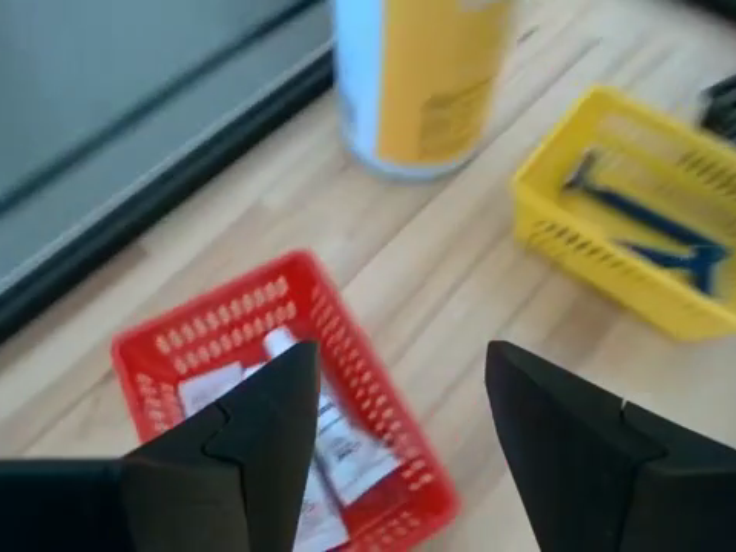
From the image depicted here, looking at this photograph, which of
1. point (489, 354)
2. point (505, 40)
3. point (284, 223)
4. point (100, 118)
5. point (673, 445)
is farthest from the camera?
point (100, 118)

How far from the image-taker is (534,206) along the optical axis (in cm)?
29.0

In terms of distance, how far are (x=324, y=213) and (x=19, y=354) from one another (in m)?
0.209

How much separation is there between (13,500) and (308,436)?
2.46 inches

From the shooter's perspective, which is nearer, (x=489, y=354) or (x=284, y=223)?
(x=489, y=354)

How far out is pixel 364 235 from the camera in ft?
1.109

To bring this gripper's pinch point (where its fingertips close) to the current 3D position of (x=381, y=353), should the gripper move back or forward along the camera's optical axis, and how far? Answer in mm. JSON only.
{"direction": "forward", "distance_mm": 190}

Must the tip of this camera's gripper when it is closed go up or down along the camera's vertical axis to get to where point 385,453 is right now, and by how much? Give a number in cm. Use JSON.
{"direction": "down", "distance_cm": 7.1}

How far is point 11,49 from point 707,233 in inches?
72.24

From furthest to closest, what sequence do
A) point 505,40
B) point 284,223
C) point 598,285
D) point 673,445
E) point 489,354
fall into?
point 284,223 > point 598,285 > point 505,40 > point 489,354 > point 673,445

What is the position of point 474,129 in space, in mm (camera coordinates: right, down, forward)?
(72, -99, 338)

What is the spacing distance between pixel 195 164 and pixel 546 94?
10.99 inches

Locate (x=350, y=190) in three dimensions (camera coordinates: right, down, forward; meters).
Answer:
(-0.013, -0.061, 0.355)

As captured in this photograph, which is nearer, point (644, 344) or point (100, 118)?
point (644, 344)

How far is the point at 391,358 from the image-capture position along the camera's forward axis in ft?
0.979

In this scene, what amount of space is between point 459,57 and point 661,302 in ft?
0.592

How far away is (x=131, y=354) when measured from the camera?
9.67 inches

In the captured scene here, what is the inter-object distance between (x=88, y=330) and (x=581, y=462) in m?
0.311

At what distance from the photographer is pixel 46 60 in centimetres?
143.8

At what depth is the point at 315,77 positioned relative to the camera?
15.22 inches

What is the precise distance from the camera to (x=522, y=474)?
89mm

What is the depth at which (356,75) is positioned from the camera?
29.9 centimetres

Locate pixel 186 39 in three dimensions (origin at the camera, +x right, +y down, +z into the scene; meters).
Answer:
(-0.545, -0.710, 1.476)

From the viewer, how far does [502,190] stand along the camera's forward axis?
0.356 metres

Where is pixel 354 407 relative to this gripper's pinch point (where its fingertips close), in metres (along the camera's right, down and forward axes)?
(-0.016, 0.052, 0.165)

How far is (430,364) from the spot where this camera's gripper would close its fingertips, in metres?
0.192

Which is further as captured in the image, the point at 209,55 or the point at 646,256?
the point at 209,55
